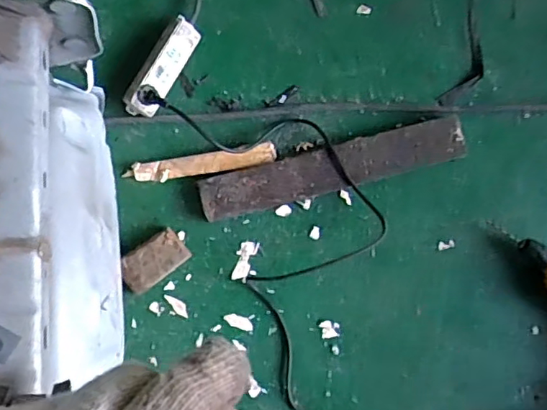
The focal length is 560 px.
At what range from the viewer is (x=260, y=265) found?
3.155 feet

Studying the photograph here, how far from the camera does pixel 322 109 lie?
1.01 m

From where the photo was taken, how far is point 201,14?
1014mm

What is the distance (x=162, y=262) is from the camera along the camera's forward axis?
92.7 centimetres

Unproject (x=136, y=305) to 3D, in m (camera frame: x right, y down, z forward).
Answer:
(-0.230, 0.169, 0.937)

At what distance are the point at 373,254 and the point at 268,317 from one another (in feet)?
0.70

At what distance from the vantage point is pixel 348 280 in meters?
0.96

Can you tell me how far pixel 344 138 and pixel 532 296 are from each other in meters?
0.45

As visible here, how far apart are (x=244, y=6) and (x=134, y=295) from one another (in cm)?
55.7

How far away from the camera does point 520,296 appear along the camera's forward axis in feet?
3.32

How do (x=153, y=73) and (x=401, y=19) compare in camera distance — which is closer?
(x=153, y=73)

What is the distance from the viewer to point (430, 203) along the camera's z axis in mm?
1002

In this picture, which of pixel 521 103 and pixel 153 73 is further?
pixel 521 103

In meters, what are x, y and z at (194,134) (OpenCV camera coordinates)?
(-0.138, -0.123, 0.978)

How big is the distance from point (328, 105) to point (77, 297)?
1.919 feet

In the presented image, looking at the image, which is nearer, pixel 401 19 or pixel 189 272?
pixel 189 272

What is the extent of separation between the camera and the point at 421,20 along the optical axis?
106.8cm

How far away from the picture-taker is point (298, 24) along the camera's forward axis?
1.04m

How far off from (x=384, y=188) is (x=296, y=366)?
344 millimetres

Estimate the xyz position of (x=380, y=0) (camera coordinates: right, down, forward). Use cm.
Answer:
(20.5, -39.3, 107.0)

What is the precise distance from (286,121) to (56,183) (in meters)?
0.50
